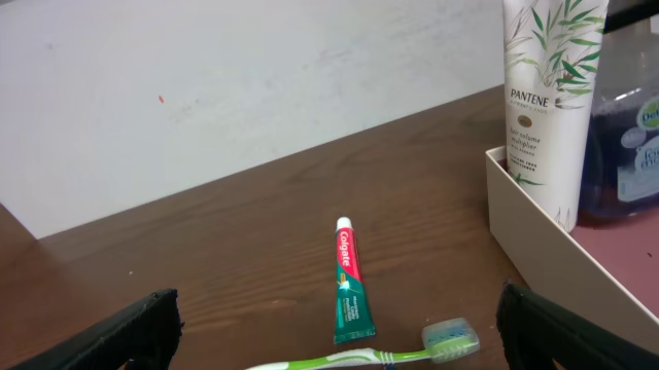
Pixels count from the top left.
### If the tube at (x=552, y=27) were pushed to the right in the image, would it end up nearer the photo's centre?
no

### From the camera's view, would pushing the tube on its left side make it slide toward the toothpaste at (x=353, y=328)?
no

